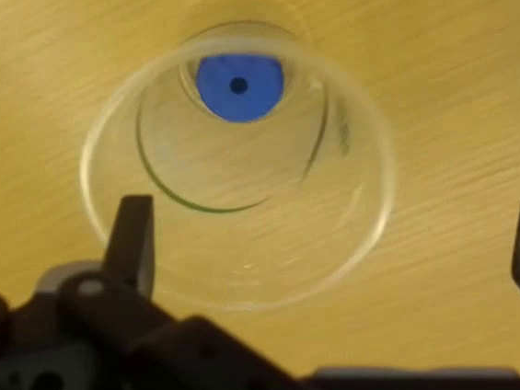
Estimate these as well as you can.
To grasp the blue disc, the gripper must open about 3.7 cm.
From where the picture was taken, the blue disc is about 29.2 cm away.
